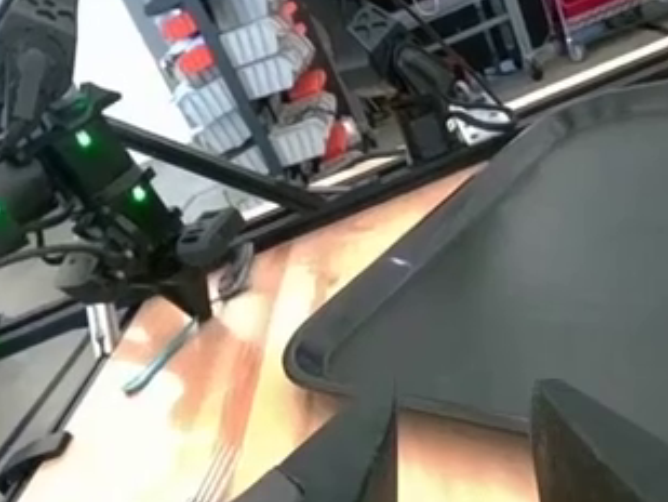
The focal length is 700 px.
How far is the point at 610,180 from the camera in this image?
1.767ft

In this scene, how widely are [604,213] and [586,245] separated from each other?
0.147ft

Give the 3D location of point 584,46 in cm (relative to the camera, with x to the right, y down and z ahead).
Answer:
(128.0, -103.6, 351.9)

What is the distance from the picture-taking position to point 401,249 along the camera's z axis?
550 millimetres

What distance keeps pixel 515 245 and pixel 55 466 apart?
0.375 metres

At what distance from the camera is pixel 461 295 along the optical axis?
0.482 m

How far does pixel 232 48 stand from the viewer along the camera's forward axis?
2.581 m

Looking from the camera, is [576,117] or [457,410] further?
[576,117]

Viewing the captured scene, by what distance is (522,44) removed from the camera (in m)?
3.395

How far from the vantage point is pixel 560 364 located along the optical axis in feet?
1.201

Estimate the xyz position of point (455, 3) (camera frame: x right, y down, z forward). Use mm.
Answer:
(574, -1152, 3297)

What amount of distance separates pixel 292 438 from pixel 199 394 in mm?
127

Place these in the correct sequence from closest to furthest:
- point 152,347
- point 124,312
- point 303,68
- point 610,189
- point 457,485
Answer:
point 457,485, point 610,189, point 152,347, point 124,312, point 303,68

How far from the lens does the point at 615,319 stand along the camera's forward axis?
0.381 m

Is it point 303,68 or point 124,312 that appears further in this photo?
point 303,68

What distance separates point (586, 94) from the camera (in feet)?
2.358

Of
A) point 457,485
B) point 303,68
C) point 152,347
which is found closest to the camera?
point 457,485

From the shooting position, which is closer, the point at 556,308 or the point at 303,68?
the point at 556,308

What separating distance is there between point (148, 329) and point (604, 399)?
47.9cm

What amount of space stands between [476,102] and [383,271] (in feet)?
0.916

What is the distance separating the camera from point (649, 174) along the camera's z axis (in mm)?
520

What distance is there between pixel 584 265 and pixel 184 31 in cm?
235.0

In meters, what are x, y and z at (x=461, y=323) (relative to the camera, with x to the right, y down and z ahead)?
(0.084, 0.047, 0.449)
